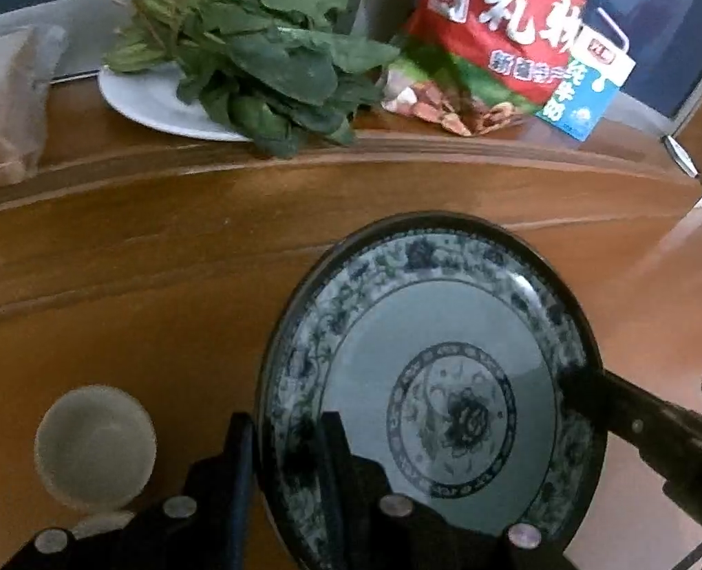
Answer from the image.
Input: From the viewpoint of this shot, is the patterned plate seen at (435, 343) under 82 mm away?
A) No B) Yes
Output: A
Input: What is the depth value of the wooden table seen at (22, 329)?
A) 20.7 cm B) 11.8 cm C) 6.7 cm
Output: A
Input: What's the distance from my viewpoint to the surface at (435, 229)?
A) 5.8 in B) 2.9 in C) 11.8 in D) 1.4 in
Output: A
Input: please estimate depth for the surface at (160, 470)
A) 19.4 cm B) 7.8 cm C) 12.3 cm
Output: A
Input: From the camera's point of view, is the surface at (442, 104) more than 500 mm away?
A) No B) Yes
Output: A
